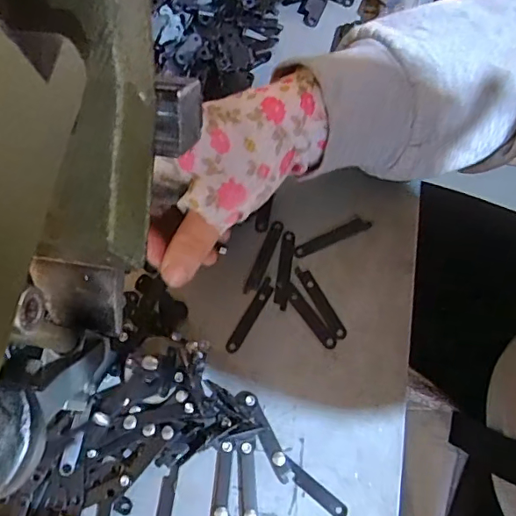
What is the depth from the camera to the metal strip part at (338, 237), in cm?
34.0
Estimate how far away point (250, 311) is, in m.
0.328
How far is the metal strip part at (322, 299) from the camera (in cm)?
32.8
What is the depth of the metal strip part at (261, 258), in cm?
34.0
